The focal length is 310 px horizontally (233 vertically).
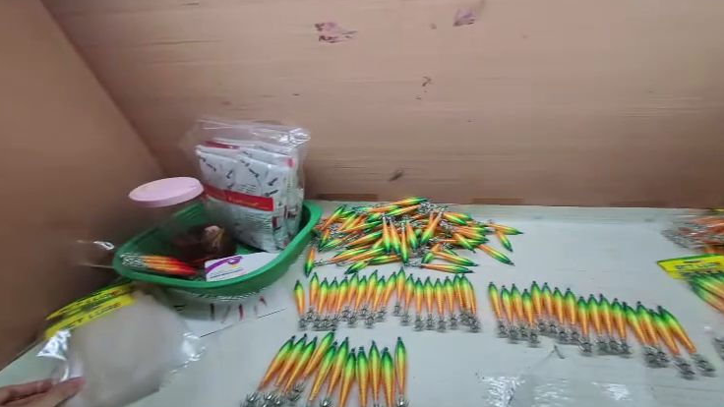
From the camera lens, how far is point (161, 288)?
0.529 metres

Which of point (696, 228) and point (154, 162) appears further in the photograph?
point (154, 162)

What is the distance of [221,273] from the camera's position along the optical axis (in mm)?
516

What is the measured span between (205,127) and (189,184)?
141 mm

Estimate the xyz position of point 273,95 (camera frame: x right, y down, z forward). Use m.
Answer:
(-0.130, -0.217, 0.486)

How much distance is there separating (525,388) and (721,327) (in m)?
0.286

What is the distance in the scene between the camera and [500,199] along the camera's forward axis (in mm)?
562

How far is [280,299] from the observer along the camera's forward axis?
1.575ft

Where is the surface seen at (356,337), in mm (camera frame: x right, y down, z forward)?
(-5, 230, 401)

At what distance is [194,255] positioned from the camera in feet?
1.864

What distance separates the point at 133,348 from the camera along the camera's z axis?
42.8cm

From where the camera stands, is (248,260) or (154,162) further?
(154,162)

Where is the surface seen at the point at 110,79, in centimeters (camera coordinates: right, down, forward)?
(-37.5, -25.0, 51.3)

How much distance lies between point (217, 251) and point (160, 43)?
0.415 m

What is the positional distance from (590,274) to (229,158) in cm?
61.1

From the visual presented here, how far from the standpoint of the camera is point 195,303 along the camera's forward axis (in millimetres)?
497

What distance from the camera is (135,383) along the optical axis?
39.1 cm

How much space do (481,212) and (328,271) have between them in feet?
1.053

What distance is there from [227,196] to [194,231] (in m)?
0.102

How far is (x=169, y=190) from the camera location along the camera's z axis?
0.470m
